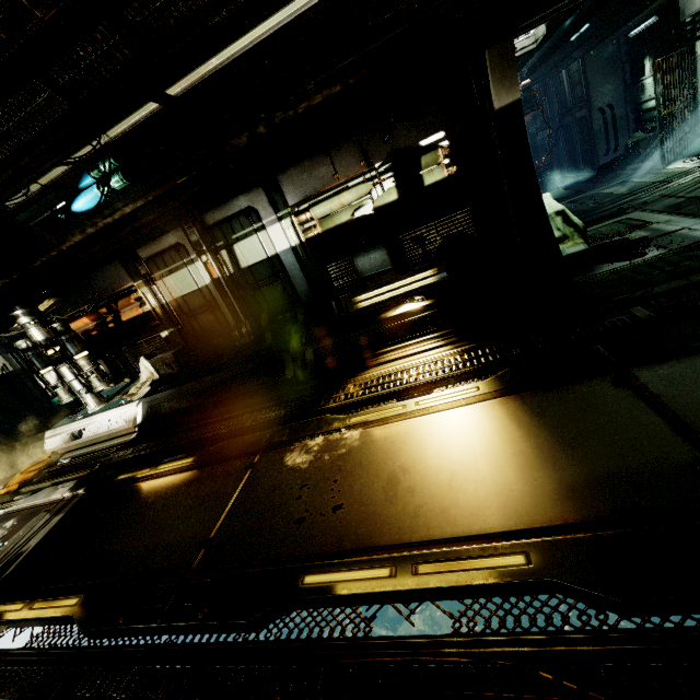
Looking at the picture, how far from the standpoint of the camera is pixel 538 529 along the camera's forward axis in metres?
2.01

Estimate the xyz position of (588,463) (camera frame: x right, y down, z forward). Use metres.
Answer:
(1.54, 0.73, 2.26)

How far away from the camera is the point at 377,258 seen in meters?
5.69

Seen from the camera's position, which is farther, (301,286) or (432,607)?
(301,286)

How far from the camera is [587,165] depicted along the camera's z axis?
627 inches

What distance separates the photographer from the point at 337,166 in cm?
608

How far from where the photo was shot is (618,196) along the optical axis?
33.3 ft

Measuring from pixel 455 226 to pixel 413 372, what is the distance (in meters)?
3.42

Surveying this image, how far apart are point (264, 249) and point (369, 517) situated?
18.9 feet

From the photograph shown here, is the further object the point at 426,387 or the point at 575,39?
the point at 575,39

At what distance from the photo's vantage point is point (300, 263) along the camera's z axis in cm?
693

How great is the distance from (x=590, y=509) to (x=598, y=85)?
18.3 meters

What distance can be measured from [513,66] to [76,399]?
12.1 meters

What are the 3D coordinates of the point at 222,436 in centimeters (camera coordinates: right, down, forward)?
(-174, 119, 479)

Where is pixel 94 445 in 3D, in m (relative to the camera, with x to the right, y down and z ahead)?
(-5.03, 1.88, 6.89)

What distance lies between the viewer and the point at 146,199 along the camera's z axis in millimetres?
5691

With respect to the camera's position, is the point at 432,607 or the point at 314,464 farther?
the point at 432,607

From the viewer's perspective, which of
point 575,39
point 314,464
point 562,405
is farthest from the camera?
point 575,39

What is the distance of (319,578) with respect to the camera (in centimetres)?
225

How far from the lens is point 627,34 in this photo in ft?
40.7

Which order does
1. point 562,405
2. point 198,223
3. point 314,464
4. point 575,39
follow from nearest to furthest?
point 562,405 → point 314,464 → point 198,223 → point 575,39

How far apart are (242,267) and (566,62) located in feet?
55.6

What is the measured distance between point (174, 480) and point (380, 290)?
13.0 ft
